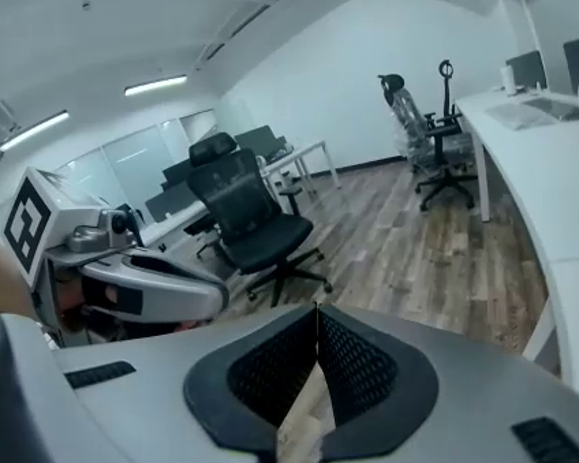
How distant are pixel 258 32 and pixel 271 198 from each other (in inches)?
140.16

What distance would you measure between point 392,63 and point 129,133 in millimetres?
4547

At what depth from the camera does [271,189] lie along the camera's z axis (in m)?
1.90

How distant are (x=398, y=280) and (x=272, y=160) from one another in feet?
6.36

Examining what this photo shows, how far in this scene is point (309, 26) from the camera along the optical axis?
223.7cm

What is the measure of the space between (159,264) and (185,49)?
16.635ft

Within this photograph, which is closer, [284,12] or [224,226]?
[224,226]

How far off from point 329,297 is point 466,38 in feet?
10.24

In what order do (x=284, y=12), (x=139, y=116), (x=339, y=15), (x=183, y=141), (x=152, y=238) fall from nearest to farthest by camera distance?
1. (x=152, y=238)
2. (x=339, y=15)
3. (x=284, y=12)
4. (x=139, y=116)
5. (x=183, y=141)

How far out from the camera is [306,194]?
3.29 m

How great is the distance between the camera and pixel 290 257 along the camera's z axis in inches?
72.00

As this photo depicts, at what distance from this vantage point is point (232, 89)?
3850mm

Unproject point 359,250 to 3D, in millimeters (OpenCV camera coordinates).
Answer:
(527, 153, 1511)

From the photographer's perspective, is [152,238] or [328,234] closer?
[152,238]

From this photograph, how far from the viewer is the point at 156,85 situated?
2753mm

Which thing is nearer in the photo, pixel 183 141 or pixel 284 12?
pixel 284 12

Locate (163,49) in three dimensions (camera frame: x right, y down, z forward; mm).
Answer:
(-2506, -3247, 2739)

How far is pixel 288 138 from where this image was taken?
12.199 feet

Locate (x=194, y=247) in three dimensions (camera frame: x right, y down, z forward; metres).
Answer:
(-1.546, 0.287, 3.309)

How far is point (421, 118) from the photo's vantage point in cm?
140.8

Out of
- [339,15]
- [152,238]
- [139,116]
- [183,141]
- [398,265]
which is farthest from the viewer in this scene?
[183,141]

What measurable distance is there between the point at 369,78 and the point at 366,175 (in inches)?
55.98

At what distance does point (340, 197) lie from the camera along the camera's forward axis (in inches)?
101.36
